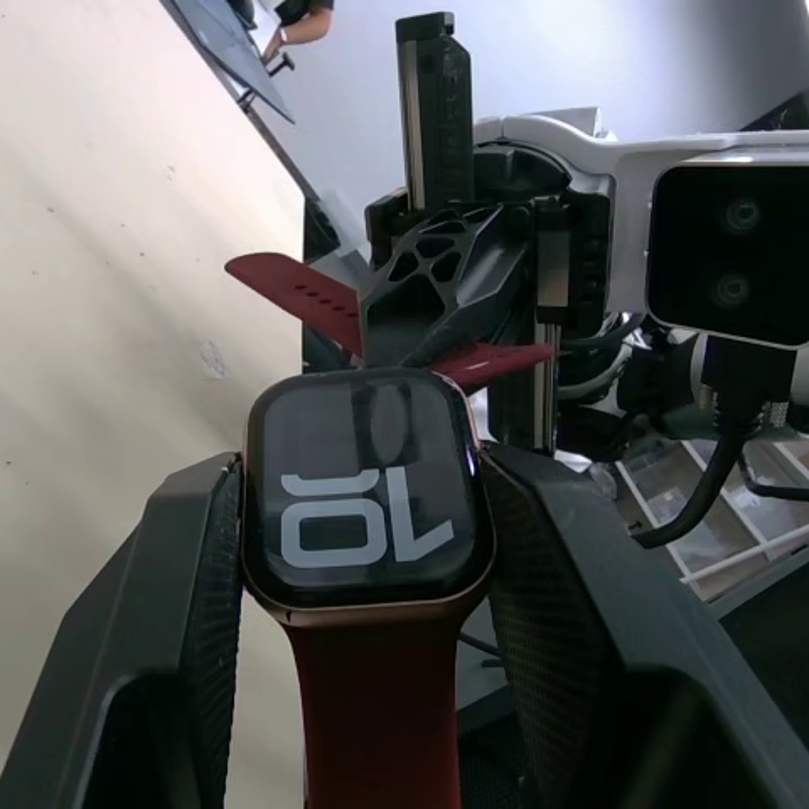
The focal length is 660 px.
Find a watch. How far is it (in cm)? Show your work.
Position in the image: (366, 521)
Opposite edges: (250, 589), (484, 589)
Size in the image = 484 − 250 = 234 px
Physical size ≈ 2.9 cm
Distance = focal length × physical size ÷ size in the image = 660 × 2.9 ÷ 234 = 8.2 cm
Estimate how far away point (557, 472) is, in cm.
8.3
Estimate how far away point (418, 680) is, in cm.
8.9
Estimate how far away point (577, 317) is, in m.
0.17
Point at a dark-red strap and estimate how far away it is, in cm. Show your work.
Position in the image: (378, 683)
Opposite edges: (304, 718), (454, 715)
Size in the image = √((454 − 304)² + (718 − 715)²) = 150 px
Physical size ≈ 2.1 cm
Distance = focal length × physical size ÷ size in the image = 660 × 2.1 ÷ 150 = 9.2 cm
